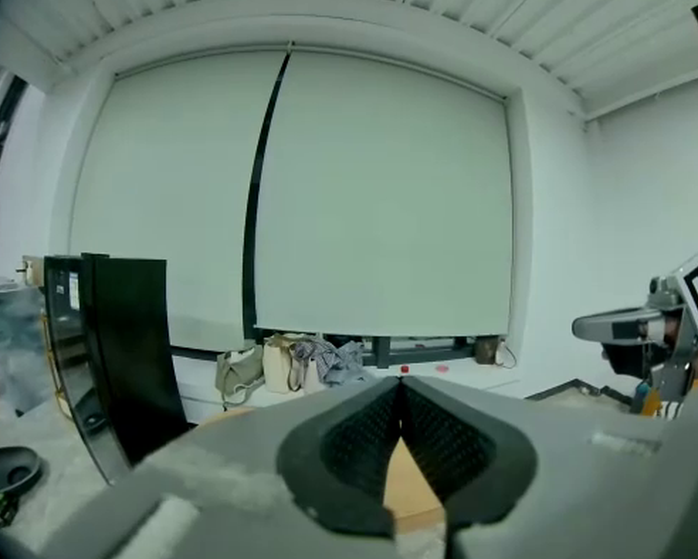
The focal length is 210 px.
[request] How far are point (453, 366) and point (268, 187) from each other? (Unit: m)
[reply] 1.570 m
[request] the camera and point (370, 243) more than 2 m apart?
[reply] no
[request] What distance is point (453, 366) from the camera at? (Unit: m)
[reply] 1.249 m
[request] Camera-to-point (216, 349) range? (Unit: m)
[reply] 1.181 m
